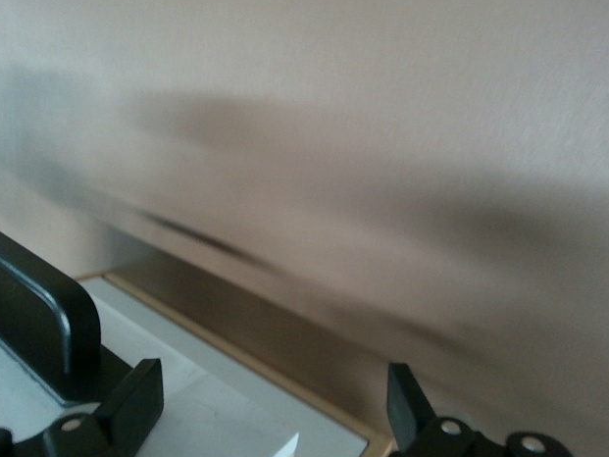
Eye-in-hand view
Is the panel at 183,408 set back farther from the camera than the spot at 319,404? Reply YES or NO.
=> NO
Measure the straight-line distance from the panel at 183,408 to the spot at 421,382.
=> 146 mm
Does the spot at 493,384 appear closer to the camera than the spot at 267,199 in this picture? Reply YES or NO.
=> YES
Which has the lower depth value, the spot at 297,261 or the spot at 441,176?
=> The spot at 441,176
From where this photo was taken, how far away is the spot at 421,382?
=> 231 mm
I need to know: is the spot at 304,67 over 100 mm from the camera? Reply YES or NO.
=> YES
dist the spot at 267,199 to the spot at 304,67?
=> 93 mm
